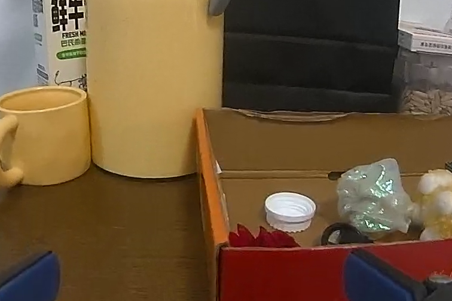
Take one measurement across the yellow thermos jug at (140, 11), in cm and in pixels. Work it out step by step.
Physical span ~ 12.8 cm
Opposite edges: (88, 2), (222, 25)
Span in the image = sqrt((222 - 88)**2 + (25 - 2)**2) = 136 px
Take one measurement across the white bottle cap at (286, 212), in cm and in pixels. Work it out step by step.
Physical span ~ 3.9 cm
Opposite edges: (265, 212), (314, 212)
Span in the image = 314 - 265 = 49 px
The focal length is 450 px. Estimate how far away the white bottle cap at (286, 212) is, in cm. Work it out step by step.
Depth = focal length * physical span / span in the image = 450 * 3.9 / 49 = 35.8 cm
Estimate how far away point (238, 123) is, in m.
0.419
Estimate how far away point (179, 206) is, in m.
0.384
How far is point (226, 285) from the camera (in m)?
0.210
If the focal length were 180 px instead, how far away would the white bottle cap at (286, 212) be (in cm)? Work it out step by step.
Depth = focal length * physical span / span in the image = 180 * 3.9 / 49 = 14.3 cm
